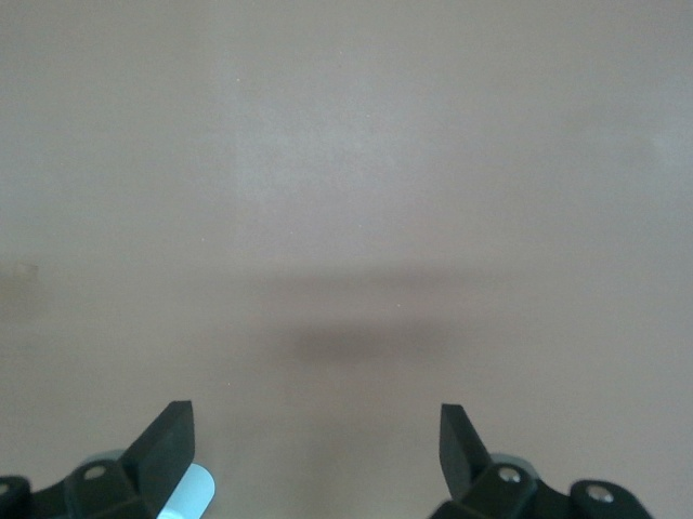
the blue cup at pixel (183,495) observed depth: 54.4 centimeters
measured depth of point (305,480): 59.8 centimeters
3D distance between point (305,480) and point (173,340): 27.5 centimeters
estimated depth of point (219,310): 56.0 centimeters
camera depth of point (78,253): 54.5 centimeters
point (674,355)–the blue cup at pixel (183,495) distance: 69.6 centimeters
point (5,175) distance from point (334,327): 46.3 centimeters
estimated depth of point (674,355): 58.2 centimeters
